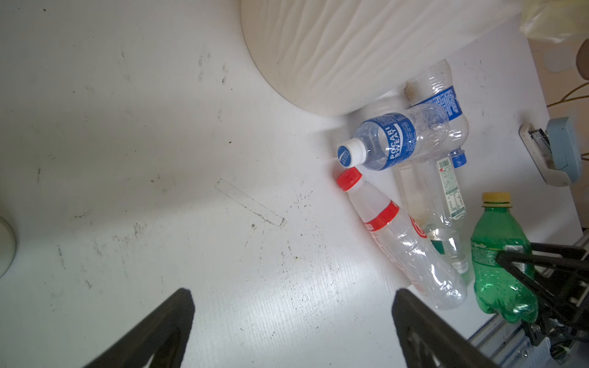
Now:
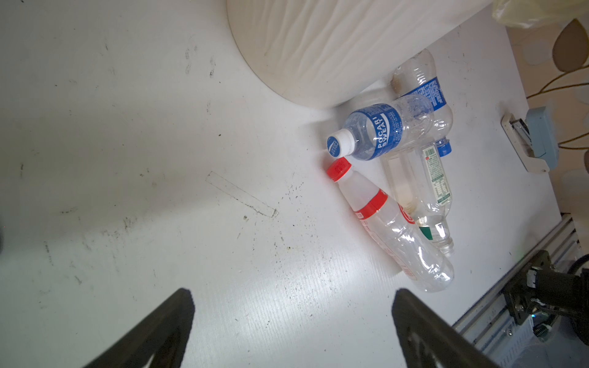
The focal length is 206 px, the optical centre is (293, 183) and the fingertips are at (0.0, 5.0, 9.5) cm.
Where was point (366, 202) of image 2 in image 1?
[377, 213]
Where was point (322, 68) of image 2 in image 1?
[336, 78]
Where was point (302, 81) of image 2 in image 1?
[314, 90]
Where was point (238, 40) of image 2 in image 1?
[251, 48]
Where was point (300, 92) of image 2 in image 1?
[312, 100]
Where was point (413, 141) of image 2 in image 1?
[426, 152]
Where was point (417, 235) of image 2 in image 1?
[429, 249]
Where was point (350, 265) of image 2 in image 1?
[358, 277]
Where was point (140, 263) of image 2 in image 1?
[148, 269]
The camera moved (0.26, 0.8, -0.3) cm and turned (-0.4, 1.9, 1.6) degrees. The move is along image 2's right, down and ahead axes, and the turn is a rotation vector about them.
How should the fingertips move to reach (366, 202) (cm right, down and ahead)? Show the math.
Match in image 1: (377, 213)
Lens distortion: small
Corrected for the turn = (377, 213) rotated by (0.4, -1.9, -1.6) degrees = (370, 209)
Parallax in y = 209 − 202 = 7 px, too small to triangulate
Estimated depth ≈ 25.2 cm
Right of the camera = (x − centre x) × depth / focal length = (366 − 293) × 25.2 / 206 = 8.9 cm
Down from the camera = (y − centre y) × depth / focal length = (202 − 183) × 25.2 / 206 = 2.3 cm
Offset = (right, down, depth) − fingertips = (8.9, 2.3, 25.2) − (0.0, 5.0, 9.5) = (8.9, -2.7, 15.7) cm
Would closing now pinch that exact spot? no
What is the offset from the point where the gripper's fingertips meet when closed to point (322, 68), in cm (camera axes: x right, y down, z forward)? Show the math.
Match in image 1: (336, 78)
Lens distortion: small
Corrected for the turn = (336, 78) rotated by (0.4, -1.9, -1.6) degrees = (326, 76)
Parallax in y = 76 − 68 = 8 px, too small to triangulate
Estimated depth ≈ 20.0 cm
Right of the camera ≈ 2.8 cm
Down from the camera ≈ -10.5 cm
Offset = (right, down, depth) − fingertips = (2.8, -10.5, 20.0) − (0.0, 5.0, 9.5) = (2.8, -15.5, 10.5) cm
Would closing now pinch that exact spot? no
